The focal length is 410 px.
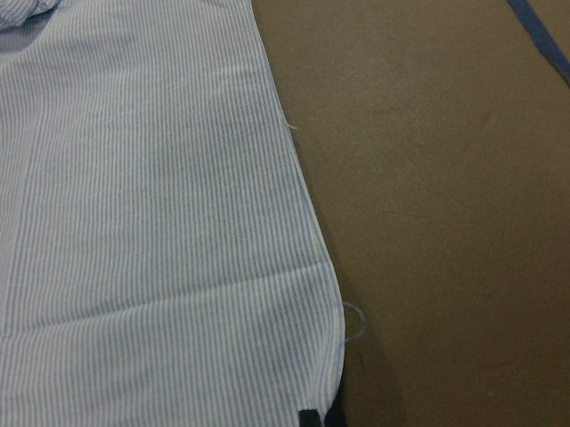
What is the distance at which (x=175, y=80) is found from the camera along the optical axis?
0.253 meters

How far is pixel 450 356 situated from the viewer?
0.160m

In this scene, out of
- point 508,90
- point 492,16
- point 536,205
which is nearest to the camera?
point 536,205

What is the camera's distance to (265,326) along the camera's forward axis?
178mm

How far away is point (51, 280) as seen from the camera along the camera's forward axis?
0.687 feet

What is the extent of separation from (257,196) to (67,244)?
0.344 feet

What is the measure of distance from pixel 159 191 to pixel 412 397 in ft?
0.507

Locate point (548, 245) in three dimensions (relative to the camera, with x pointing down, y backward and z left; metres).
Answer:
(0.014, -0.171, -0.109)

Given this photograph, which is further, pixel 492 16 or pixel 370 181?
pixel 492 16

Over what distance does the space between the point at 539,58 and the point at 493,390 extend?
165mm

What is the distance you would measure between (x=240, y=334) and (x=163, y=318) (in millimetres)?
38

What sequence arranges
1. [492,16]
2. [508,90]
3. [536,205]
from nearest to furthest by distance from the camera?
[536,205], [508,90], [492,16]

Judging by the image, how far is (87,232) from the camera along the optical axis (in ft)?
0.714

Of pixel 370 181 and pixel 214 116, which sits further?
pixel 214 116

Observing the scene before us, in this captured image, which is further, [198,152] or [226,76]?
[226,76]

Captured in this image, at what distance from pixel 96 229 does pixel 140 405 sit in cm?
9.3

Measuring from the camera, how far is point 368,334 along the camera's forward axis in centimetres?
16.9

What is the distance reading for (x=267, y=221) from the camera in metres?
0.200

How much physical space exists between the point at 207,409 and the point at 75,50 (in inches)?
9.70

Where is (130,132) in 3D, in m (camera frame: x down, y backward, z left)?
(-0.046, -0.241, 0.091)

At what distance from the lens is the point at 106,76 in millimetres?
266

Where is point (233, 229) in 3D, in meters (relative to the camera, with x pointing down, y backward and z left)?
(0.009, -0.201, 0.026)

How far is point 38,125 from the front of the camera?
25.7 cm
